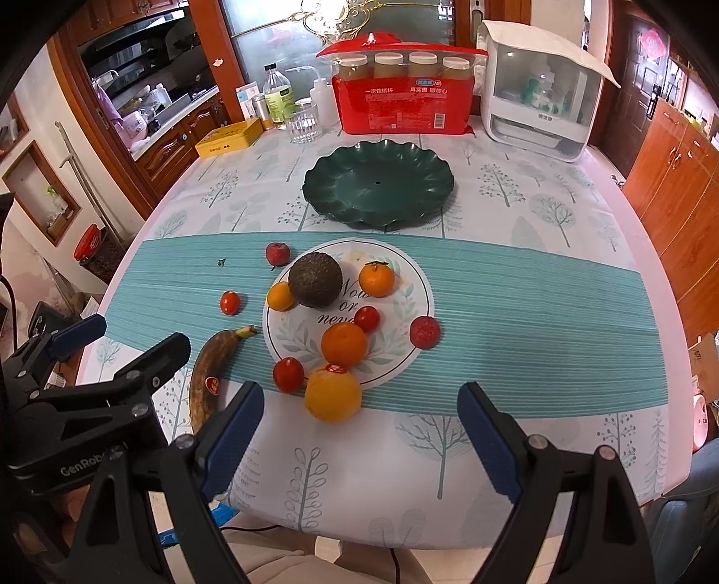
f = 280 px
### To nest the red tomato seen at (288,372) onto the white appliance seen at (522,102), which horizontal direction must the red tomato seen at (288,372) move as the camera sees it: right or left? Format: JSON
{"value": "right"}

### Two boxes are each made to snugly fit one item, the small red fruit seen at (425,331) or the dark bumpy avocado seen at (315,274). Which box is made for the dark bumpy avocado seen at (315,274), the smaller box or the bigger box? Format: JSON
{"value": "the bigger box"}

### If you rotated the image a half turn, which side of the white appliance seen at (522,102) would the red tomato seen at (288,372) be on, right or left? Format: JSON
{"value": "right"}

### If the white appliance seen at (522,102) gets picked up only if it is not closer to the camera than the small red fruit seen at (425,331), does the white appliance seen at (522,102) get picked up? Format: JSON
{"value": "yes"}

### After exchanging the positions of the white appliance seen at (522,102) and the small red fruit seen at (425,331), would the camera see the small red fruit seen at (425,331) as the more distant of the two? Format: JSON
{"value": "yes"}

### To photograph it on a seamless paper sweep, which of the small red fruit seen at (425,331) or the dark bumpy avocado seen at (315,274) would need the longer sheet? Format: JSON
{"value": "the dark bumpy avocado"}

